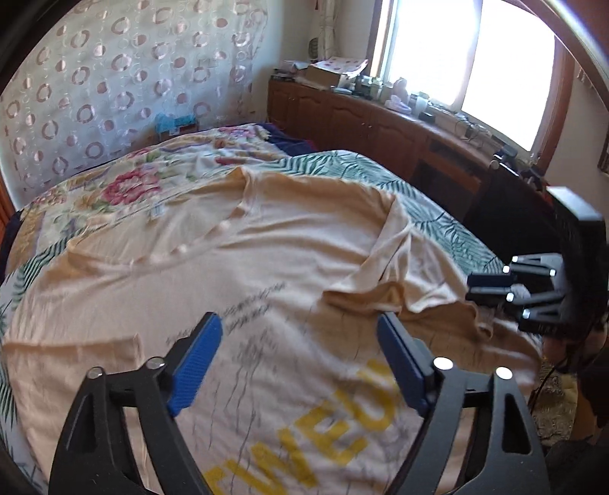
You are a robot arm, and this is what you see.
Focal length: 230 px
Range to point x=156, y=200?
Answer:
25.9 cm
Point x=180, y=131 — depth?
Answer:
137.8 cm
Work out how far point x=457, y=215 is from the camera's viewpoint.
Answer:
118.0 cm
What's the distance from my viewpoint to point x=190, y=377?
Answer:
7.1 cm
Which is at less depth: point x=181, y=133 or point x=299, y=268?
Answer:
Point x=299, y=268
